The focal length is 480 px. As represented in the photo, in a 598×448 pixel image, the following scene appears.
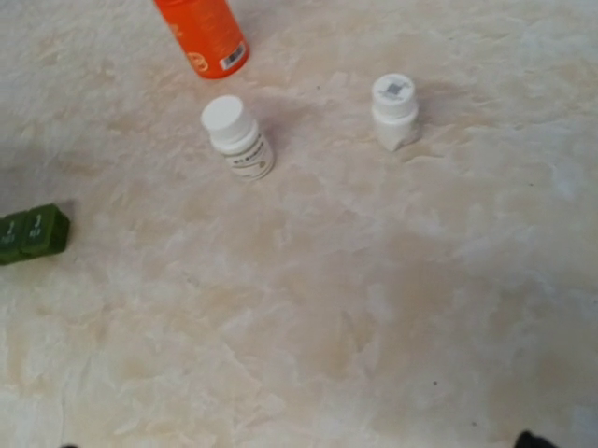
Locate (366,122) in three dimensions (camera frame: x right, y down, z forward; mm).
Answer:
(52, -73, 337)

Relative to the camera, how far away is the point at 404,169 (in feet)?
1.015

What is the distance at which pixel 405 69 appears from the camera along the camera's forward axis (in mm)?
352

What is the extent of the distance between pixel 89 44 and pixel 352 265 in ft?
1.383

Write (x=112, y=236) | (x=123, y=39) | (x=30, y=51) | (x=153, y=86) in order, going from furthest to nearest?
(x=30, y=51)
(x=123, y=39)
(x=153, y=86)
(x=112, y=236)

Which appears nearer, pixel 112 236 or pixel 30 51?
pixel 112 236

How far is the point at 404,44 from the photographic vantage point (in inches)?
14.39

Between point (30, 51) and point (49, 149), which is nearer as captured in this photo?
point (49, 149)

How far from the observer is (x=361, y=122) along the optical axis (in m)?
0.338

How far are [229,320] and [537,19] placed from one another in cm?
33.0

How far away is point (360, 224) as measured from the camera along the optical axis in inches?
11.76

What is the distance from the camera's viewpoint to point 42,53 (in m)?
0.535

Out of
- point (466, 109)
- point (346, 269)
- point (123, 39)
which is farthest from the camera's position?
point (123, 39)

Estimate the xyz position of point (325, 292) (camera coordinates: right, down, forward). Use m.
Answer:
(0.019, 0.041, 0.283)

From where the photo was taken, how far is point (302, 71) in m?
0.381

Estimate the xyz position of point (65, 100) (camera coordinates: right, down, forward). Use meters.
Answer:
(-0.241, -0.131, 0.465)

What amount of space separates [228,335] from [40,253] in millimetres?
174

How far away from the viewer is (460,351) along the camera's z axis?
0.245 m

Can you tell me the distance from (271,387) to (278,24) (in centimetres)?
31.9

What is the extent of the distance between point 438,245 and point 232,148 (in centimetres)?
14.3

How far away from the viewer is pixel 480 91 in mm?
322

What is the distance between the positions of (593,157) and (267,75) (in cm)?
25.7

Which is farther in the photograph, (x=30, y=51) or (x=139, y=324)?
(x=30, y=51)
